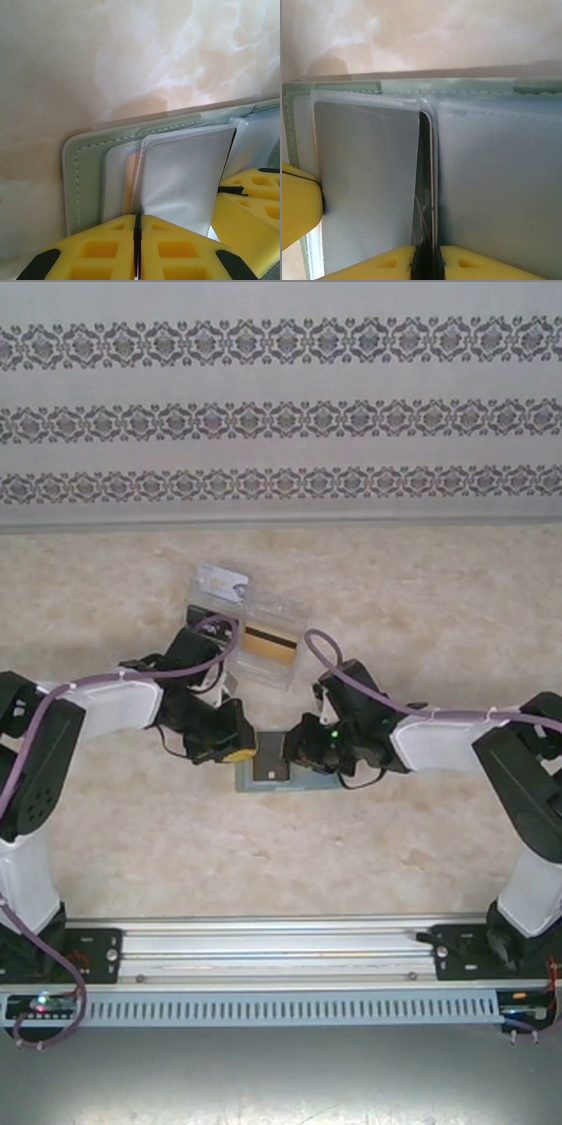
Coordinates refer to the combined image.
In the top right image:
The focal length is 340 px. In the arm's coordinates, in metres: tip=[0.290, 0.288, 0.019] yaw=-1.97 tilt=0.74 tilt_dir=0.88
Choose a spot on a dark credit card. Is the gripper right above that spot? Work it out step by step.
Dark credit card: at (423, 209)
Where the gripper would land: (428, 262)
Gap right in the picture ≈ -0.005 m
Gap up in the picture ≈ 0.013 m
Picture right, in the arm's axes = (cos(yaw), sin(yaw)) = (cos(-1.97), sin(-1.97)) = (-0.389, -0.921)
Picture up, in the arm's axes = (-sin(yaw), cos(yaw)) = (0.921, -0.389)
Move = gap right × picture right + gap up × picture up = -0.005 × (-0.389, -0.921) + 0.013 × (0.921, -0.389) = (0.014, 0.000) m
New position = tip + move = (0.290, 0.288) + (0.014, 0.000) = (0.304, 0.288) m
Distance to move = √(0.014² + 0.000²) = 0.014 m
Lined up (within 0.02 m)? 0.014 < 0.02, so yes
